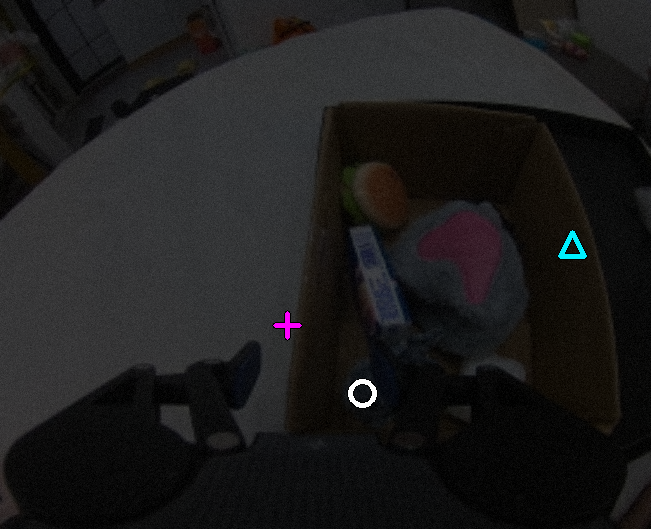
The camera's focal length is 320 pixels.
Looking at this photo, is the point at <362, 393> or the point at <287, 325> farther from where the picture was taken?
point at <287, 325>
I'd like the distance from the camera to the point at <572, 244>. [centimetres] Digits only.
14.3
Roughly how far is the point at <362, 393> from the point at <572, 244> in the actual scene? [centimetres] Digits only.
15.1
